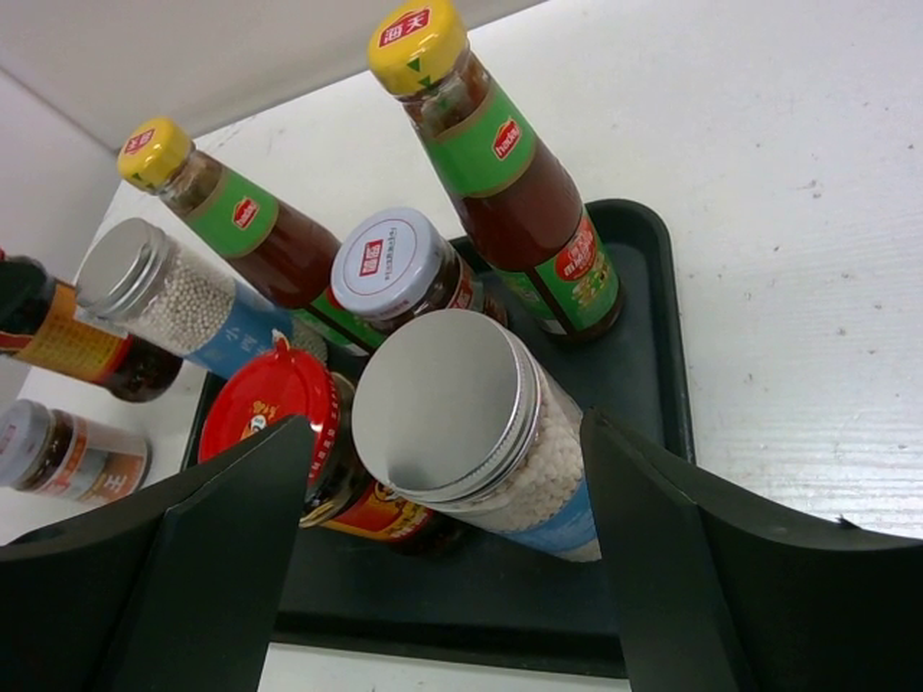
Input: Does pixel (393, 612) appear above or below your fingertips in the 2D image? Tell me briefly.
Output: In the 2D image, pixel (393, 612) is below the fingertips.
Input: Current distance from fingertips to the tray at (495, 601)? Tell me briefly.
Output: About 0.168m straight-line.
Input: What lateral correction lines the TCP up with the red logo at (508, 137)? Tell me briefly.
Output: About 0.022m to the right, I think.
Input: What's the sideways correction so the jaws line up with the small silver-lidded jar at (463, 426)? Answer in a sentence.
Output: My estimate is 0.005m to the right.
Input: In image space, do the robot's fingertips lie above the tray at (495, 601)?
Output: Yes.
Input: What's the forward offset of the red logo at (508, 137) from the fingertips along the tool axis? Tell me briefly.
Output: 0.110m more.
